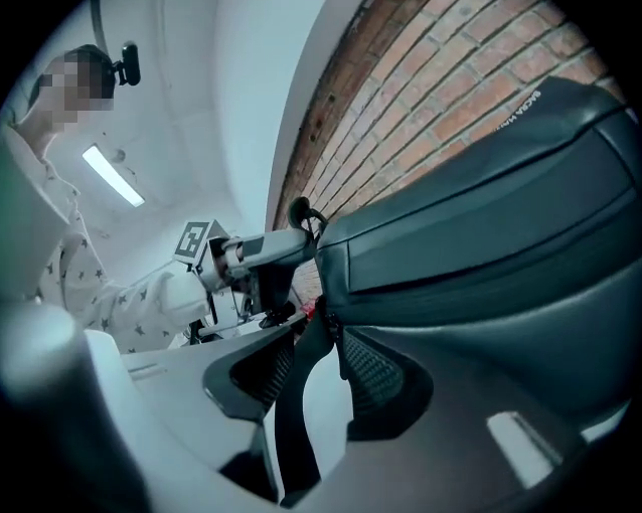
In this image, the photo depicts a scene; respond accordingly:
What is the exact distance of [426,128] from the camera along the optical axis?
0.25 meters

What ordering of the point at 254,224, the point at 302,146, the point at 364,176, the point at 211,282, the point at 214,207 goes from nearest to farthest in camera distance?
the point at 211,282 < the point at 364,176 < the point at 302,146 < the point at 254,224 < the point at 214,207

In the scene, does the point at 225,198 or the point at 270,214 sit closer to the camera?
the point at 270,214

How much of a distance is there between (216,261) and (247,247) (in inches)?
1.85

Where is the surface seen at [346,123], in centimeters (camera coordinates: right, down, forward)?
(8.6, -44.4, 40.2)

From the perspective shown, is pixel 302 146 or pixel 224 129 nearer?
pixel 302 146

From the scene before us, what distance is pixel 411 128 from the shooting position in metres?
0.27

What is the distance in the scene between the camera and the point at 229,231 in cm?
243.7

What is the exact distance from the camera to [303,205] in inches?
23.57

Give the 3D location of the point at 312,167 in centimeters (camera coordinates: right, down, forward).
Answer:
(-4.1, -42.7, 66.2)

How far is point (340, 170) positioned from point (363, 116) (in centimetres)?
21.9

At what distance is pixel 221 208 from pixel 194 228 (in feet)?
9.43

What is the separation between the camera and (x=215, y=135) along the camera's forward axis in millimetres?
1483

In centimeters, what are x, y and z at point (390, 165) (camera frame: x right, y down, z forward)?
(20.3, -26.3, 37.6)

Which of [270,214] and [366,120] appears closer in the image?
[366,120]

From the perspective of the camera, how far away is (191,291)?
16.6 centimetres

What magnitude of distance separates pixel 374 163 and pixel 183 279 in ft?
1.77

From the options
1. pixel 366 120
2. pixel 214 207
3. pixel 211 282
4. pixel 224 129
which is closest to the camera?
pixel 211 282

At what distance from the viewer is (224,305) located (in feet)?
0.56

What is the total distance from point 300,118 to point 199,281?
66.4cm

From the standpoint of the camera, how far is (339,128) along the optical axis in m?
0.43

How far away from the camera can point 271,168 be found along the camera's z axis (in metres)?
0.70

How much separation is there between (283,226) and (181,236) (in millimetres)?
1275
